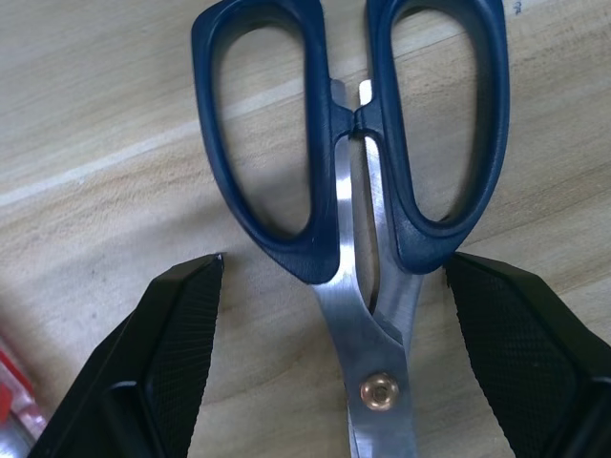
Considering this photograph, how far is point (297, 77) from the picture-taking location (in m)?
0.10

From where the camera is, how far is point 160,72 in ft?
0.34

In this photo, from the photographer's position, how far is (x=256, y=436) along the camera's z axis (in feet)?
0.36

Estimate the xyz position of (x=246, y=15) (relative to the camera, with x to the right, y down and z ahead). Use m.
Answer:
(-0.015, -0.057, 0.097)

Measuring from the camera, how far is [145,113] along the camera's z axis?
4.14 inches

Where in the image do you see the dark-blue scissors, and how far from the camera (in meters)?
(360,192), 0.101 meters

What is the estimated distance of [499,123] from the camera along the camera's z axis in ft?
0.32

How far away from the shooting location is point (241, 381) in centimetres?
10.7

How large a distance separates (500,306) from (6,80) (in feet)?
0.46

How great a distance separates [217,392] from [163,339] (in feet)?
0.17

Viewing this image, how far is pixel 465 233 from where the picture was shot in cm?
9.5

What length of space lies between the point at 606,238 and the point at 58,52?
0.16 meters

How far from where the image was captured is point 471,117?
10.3 cm

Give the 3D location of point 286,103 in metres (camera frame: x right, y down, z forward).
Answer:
(-0.005, -0.035, 0.103)

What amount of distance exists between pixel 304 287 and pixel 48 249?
0.247ft
